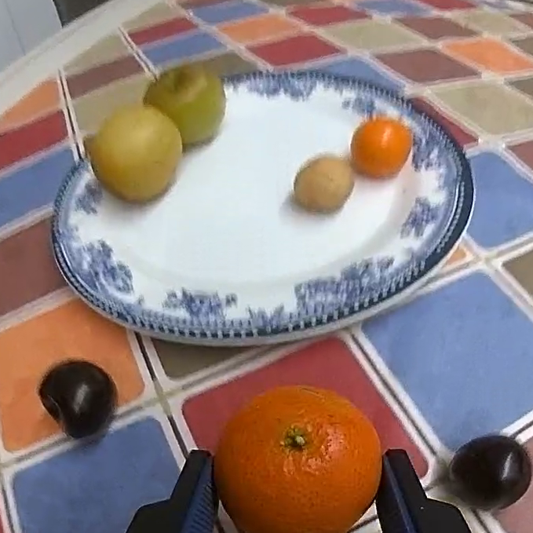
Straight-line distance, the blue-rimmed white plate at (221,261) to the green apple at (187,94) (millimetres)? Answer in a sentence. The straight-line distance between the blue-rimmed white plate at (221,261) and the green apple at (187,94) is 105 millimetres.
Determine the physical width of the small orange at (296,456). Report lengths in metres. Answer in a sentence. For the small orange at (296,456), the width is 0.04 metres.
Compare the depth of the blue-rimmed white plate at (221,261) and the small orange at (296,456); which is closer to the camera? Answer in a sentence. Between the blue-rimmed white plate at (221,261) and the small orange at (296,456), the one more in the foreground is the small orange.
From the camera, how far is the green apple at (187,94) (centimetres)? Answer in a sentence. Looking through the camera, the green apple at (187,94) is about 24 centimetres away.
